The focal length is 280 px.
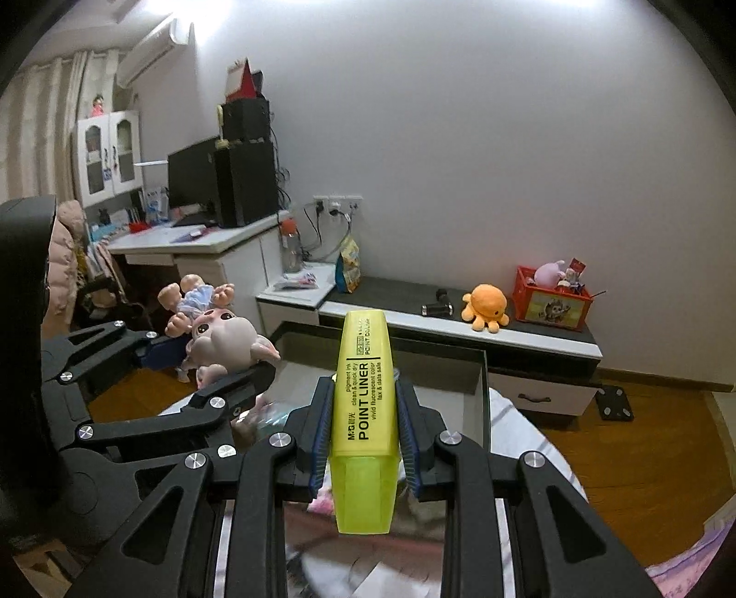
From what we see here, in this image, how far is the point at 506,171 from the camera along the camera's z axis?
3.005ft

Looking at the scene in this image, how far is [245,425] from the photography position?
0.825 ft

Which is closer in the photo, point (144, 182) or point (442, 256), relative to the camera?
point (442, 256)

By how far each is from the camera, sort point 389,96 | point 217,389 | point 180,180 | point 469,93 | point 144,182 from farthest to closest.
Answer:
1. point 144,182
2. point 180,180
3. point 389,96
4. point 469,93
5. point 217,389

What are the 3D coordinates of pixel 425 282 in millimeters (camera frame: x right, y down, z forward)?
(293, -153, 1277)

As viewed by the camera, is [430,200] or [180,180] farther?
[180,180]

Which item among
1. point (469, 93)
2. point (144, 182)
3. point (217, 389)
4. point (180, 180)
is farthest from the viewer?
point (144, 182)

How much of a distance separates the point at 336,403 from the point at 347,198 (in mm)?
1225

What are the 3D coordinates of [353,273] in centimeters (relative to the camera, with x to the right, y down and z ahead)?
(-3.8, -18.5, 121.8)

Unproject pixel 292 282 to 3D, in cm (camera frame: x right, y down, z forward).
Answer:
(-30.1, -14.6, 120.5)

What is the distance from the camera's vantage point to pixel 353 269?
1.220m

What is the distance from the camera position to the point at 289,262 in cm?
130.1

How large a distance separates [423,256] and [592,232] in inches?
31.56

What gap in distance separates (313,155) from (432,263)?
73.3 centimetres

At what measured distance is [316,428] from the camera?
8.1 cm

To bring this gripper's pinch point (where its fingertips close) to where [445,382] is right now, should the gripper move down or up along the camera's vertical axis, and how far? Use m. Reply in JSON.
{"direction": "down", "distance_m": 0.048}

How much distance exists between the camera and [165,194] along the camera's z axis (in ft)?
4.919

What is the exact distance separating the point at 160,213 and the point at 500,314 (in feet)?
6.986

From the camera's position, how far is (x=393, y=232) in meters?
1.208

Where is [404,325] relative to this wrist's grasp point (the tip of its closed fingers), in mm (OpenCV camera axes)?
(148, -1, 859)

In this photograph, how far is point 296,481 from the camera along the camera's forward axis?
2.50 inches

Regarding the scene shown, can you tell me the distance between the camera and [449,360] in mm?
330

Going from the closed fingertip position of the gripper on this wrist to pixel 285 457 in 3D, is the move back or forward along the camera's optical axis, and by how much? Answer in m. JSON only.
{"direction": "back", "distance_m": 0.058}

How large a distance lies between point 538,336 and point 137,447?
110.7cm

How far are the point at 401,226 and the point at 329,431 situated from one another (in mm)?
1186

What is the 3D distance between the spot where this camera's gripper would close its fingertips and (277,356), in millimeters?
49

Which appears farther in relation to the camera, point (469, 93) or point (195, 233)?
point (195, 233)
